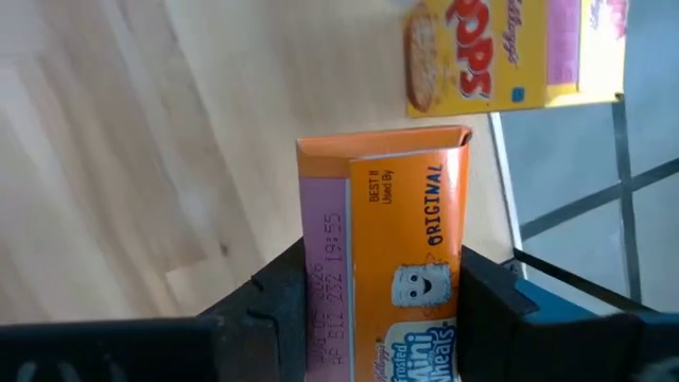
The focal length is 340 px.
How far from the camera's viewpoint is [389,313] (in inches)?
3.07

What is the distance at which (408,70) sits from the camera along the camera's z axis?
243 mm

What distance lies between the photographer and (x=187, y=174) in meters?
0.259

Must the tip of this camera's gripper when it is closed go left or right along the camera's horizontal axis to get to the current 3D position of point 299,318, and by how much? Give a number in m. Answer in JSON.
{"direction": "left", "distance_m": 0.021}

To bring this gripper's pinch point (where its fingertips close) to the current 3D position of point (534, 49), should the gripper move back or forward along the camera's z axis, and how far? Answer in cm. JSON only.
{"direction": "forward", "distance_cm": 2.9}

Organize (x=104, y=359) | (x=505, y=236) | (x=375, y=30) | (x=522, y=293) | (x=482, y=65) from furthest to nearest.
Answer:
1. (x=505, y=236)
2. (x=375, y=30)
3. (x=482, y=65)
4. (x=522, y=293)
5. (x=104, y=359)

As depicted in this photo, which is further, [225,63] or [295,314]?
[225,63]

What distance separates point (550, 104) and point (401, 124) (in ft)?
0.407

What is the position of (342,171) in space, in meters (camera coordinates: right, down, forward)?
(-0.001, -0.004, 0.072)

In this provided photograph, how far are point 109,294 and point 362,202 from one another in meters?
0.270

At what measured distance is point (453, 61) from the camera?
0.624 feet

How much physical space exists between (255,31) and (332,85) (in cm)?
5.9

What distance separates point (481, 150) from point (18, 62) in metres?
0.328

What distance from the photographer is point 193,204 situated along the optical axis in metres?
0.264

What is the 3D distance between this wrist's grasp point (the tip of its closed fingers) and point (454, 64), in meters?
0.130

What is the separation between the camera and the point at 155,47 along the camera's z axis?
0.240m

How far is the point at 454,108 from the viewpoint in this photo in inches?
7.67

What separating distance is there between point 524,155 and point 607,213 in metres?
0.578

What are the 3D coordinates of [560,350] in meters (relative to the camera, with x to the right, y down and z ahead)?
(0.031, 0.023, 0.049)

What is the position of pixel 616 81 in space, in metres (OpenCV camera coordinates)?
(0.112, -0.046, 0.141)

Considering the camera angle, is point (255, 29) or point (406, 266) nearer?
point (406, 266)

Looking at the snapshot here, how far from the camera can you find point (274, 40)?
0.724 feet

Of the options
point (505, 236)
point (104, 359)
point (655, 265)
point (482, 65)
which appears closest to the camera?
point (104, 359)

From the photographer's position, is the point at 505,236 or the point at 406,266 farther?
the point at 505,236

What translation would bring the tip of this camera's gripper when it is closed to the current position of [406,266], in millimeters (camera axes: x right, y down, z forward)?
(3, -2, -34)

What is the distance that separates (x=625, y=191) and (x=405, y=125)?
181.6 cm

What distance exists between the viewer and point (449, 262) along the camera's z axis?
7.6cm
